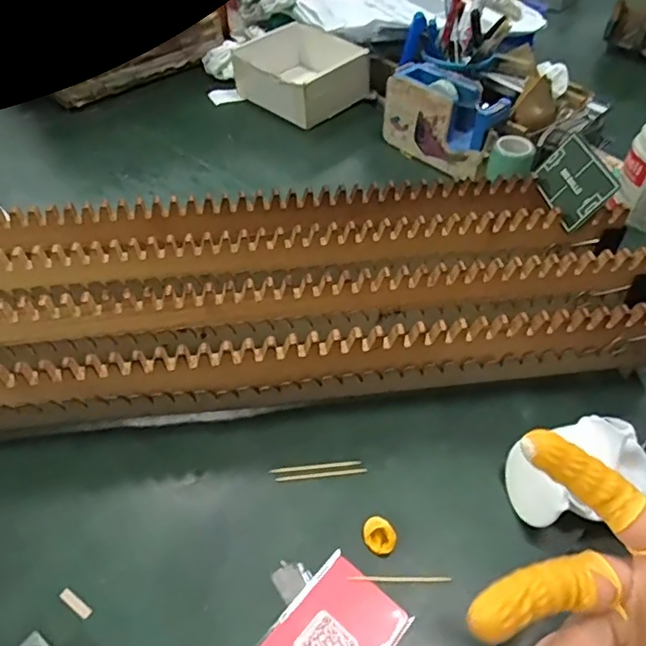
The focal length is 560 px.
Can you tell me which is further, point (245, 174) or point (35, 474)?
point (245, 174)

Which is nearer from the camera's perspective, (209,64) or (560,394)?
(560,394)

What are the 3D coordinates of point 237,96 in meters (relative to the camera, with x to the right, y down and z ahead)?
(-0.112, -0.297, 0.734)

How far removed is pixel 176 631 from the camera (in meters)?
0.32

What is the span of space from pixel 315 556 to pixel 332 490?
0.142 feet

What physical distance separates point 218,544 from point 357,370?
0.464ft

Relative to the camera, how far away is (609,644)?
22.2 centimetres

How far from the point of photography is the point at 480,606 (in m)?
0.20

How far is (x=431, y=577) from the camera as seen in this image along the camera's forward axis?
335mm

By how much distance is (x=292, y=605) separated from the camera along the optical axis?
32.6 cm

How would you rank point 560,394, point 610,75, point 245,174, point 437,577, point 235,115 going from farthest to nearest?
1. point 610,75
2. point 235,115
3. point 245,174
4. point 560,394
5. point 437,577

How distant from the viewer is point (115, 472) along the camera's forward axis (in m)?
0.39

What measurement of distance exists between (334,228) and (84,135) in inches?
16.30

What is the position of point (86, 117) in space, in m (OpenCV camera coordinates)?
(-0.298, -0.259, 0.706)

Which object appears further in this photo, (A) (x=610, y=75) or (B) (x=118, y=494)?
(A) (x=610, y=75)

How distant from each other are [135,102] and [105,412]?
504 mm

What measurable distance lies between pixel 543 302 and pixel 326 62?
513 millimetres

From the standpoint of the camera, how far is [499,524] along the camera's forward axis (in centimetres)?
36.0

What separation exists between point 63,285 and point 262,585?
266 mm

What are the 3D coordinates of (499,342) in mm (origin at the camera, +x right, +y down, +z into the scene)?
(120, 13, 381)

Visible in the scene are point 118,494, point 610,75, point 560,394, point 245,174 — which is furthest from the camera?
point 610,75

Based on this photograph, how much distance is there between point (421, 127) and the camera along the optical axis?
2.006 ft

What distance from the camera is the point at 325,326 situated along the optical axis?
1.382 ft
